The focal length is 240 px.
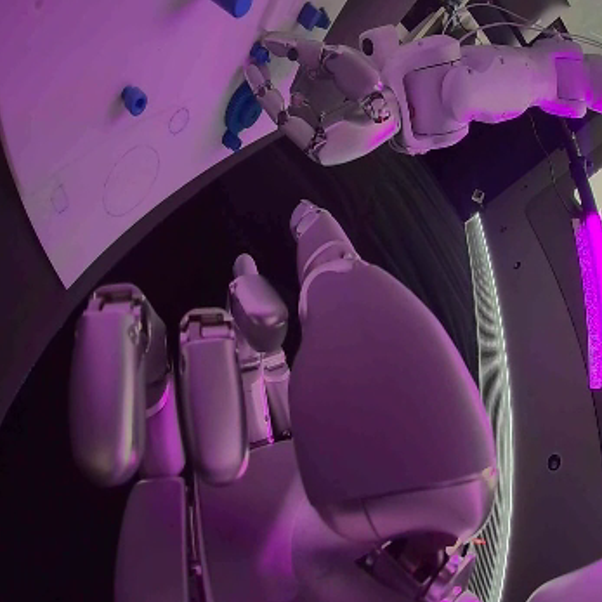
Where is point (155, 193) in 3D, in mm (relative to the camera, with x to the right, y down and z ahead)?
(-163, -95, 222)

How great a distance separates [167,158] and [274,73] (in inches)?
6.51

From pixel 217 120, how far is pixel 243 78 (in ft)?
0.159

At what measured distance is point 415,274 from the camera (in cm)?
122.1

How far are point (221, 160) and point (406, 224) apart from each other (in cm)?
132.0

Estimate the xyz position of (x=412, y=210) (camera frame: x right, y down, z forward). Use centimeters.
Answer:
(77.7, -51.0, 148.4)

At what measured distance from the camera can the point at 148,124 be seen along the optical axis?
148 mm

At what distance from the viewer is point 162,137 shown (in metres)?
0.174

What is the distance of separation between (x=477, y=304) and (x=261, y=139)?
237.7 centimetres

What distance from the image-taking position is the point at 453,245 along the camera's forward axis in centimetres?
195.7

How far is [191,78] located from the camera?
0.153 meters

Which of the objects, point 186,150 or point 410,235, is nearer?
point 186,150

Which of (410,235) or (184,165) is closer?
(184,165)

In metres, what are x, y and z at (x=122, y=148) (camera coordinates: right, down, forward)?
(-0.143, -0.096, 0.140)

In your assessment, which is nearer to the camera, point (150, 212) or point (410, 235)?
point (150, 212)

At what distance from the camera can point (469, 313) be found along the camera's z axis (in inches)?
67.74

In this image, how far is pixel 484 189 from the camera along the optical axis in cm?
224.4

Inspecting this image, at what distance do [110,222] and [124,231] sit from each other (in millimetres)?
31

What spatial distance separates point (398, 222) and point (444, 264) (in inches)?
26.57

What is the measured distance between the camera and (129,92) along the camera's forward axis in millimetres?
99

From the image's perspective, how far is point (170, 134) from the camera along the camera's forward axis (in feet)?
0.594
